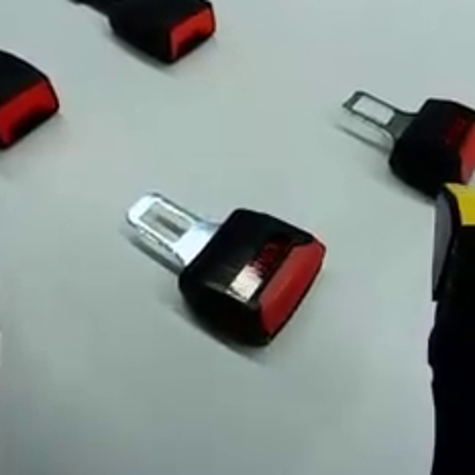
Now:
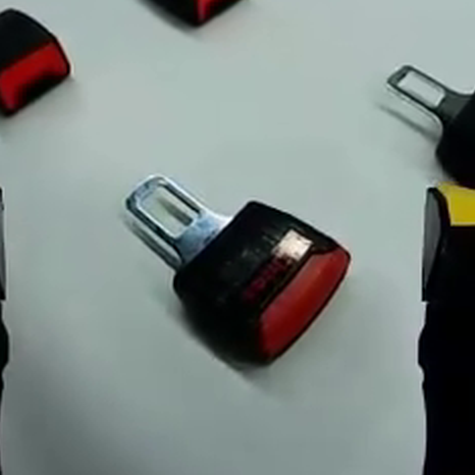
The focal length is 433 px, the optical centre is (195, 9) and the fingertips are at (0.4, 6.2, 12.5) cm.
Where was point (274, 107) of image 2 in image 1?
[245, 131]
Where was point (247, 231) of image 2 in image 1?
[237, 234]
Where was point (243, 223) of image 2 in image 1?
[232, 227]
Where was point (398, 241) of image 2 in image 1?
[363, 237]
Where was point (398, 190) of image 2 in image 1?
[357, 196]
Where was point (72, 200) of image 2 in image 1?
[74, 221]
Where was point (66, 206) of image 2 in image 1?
[69, 226]
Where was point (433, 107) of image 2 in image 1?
[384, 124]
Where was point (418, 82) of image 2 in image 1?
[370, 104]
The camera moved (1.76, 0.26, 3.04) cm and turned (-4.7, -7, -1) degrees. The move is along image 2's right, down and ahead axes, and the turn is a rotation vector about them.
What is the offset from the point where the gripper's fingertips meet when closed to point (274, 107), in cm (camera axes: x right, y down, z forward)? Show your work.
In image 1: (245, 131)
Lens distortion: small
Without the rotation = (245, 131) rotated by (4.7, 7, 1) degrees = (296, 97)
Shift in x = 296 - 274 = 22 px
Pixels from centre = 296 - 195 = 101 px
Depth = (focal length * move right - pixels from centre * move ahead) / shift = (433 * 1.76 - 101 * 3.04) / 22 = (762.08 - 307.04) / 22 = 455.04 / 22 = 20.7 cm
Right of the camera ≈ 3.9 cm
Down from the camera ≈ 4.8 cm
From the fingertips = (right, down, depth) - fingertips = (3.9, 4.8, 20.7) - (0.4, 6.2, 12.5) = (3.5, -1.4, 8.2) cm
Would closing now pinch that exact spot? no
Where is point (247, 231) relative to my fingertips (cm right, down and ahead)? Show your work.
In image 1: (237, 234)
Lens distortion: noticeable, but triangulation still works here
Without the rotation = (237, 234) rotated by (4.7, 7, 1) degrees = (285, 195)
Shift in x = 285 - 247 = 38 px
Pixels from centre = 285 - 195 = 90 px
Depth = (focal length * move right - pixels from centre * move ahead) / shift = (433 * 1.76 - 90 * 3.04) / 38 = (762.08 - 273.6) / 38 = 488.48 / 38 = 12.9 cm
Right of the camera ≈ 1.7 cm
Down from the camera ≈ 7.4 cm
From the fingertips = (right, down, depth) - fingertips = (1.7, 7.4, 12.9) - (0.4, 6.2, 12.5) = (1.3, 1.2, 0.4) cm
Would closing now pinch that exact spot? maybe
